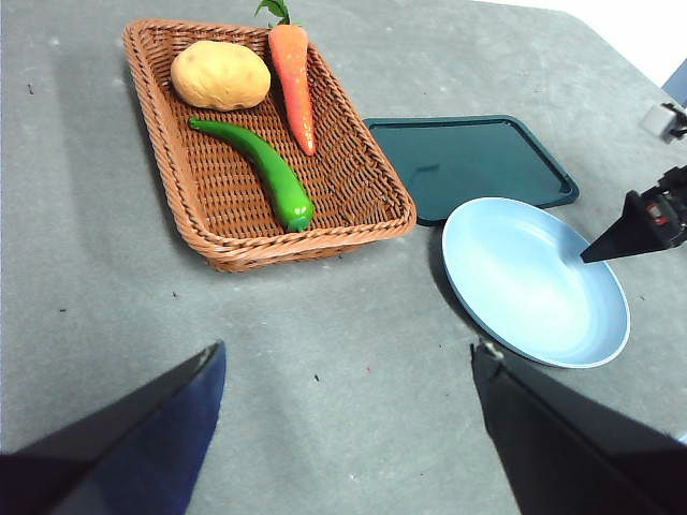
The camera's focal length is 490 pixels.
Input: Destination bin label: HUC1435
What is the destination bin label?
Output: The destination bin label is HUC1435.
Input: Measure the straight-line distance from the wicker basket at (364, 184) to the pepper at (264, 165). Use mm.
Output: Looks like 91mm.
Input: How far are the potato at (219, 74) and the spot at (214, 230) from each other (mm)?
Output: Just about 156mm.
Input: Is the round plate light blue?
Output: Yes, it's light blue.
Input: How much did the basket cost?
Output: I can't tell the basket's price from the photo.
Input: In this picture, how far from the camera is the carrot at (293, 74) (mm)?
Output: That's 489mm.
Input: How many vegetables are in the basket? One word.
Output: Three
